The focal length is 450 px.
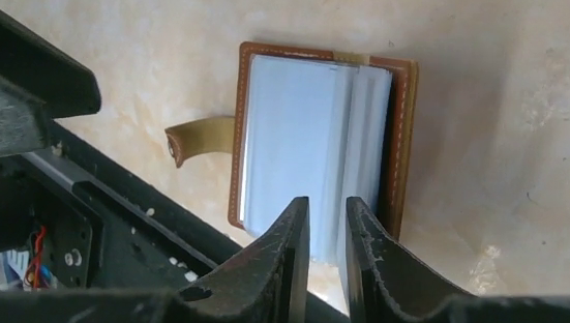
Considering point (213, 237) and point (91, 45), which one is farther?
point (91, 45)

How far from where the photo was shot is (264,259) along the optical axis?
9.3cm

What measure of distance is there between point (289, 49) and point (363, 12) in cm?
4.1

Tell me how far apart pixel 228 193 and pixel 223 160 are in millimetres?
19

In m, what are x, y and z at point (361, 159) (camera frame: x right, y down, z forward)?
(0.034, -0.001, 0.196)

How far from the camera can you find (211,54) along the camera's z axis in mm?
264

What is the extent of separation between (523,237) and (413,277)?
0.371 feet

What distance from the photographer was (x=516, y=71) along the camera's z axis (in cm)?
16.2

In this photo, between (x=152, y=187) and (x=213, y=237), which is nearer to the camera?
(x=213, y=237)

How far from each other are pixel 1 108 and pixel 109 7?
0.24 meters

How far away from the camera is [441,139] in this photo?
0.18m

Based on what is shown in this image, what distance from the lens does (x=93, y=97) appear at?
0.462 ft

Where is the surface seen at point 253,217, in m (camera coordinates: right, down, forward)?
(-0.016, 0.029, 0.240)

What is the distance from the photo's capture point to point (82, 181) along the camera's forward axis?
0.38 meters

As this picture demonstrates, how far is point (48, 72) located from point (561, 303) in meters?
0.14

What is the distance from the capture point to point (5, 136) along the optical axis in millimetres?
114

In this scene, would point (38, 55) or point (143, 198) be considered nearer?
point (38, 55)

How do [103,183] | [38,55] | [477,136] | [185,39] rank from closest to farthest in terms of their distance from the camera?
1. [38,55]
2. [477,136]
3. [185,39]
4. [103,183]

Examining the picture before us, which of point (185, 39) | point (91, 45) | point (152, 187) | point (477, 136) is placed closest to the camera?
point (477, 136)

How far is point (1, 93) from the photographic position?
0.11m

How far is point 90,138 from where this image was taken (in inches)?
14.09

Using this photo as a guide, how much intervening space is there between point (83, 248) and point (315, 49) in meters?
0.25

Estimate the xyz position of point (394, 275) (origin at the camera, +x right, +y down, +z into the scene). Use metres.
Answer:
(0.020, 0.021, 0.081)
